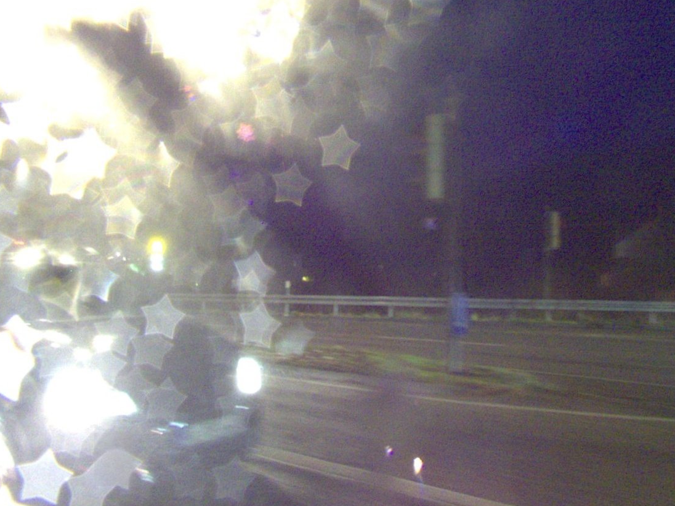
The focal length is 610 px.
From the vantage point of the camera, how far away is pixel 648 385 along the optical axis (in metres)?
8.01

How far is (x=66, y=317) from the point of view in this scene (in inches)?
177

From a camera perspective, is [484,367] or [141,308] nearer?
[141,308]

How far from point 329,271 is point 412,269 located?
405 cm

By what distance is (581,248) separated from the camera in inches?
1031

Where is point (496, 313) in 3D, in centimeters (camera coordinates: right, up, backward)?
(569, -211, -2261)

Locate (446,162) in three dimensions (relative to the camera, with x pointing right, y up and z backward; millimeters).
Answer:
(1459, 1189, -8488)

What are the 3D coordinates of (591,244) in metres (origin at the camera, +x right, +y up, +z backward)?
(10.25, 0.34, -25.97)

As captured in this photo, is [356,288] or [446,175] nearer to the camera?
[446,175]

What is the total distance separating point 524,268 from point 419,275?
4.76 meters

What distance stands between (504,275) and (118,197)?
16671mm

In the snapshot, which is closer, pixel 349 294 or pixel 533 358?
pixel 533 358

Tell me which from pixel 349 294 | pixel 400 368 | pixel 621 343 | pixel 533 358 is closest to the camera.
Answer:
pixel 400 368

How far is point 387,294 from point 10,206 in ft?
68.4

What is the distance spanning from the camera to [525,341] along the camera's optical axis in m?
13.8

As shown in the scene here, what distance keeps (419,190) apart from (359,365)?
2.50m

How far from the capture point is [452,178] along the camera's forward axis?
329 inches

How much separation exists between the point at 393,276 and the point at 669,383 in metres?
19.9

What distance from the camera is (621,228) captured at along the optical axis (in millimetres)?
60923

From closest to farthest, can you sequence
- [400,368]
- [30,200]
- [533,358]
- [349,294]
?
[400,368]
[533,358]
[349,294]
[30,200]

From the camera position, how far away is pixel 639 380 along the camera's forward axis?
338 inches

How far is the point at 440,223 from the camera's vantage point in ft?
27.1

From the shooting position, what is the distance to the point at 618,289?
82.3 feet
